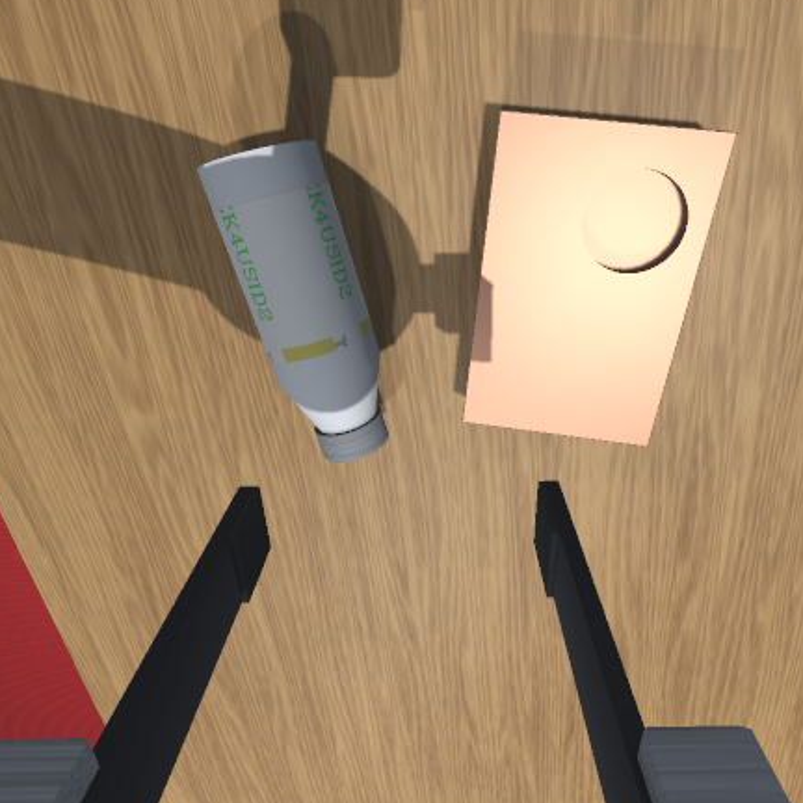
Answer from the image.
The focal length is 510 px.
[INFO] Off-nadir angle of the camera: 29°
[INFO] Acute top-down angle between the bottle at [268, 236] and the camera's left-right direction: 74°
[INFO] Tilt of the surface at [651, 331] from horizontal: 0°
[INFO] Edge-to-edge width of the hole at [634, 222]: 3.6 cm
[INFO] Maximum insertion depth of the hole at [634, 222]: 0.6 cm
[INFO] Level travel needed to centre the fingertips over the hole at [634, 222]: 8.9 cm
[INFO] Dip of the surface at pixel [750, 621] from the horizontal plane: 0°
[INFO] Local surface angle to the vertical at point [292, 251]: 64°
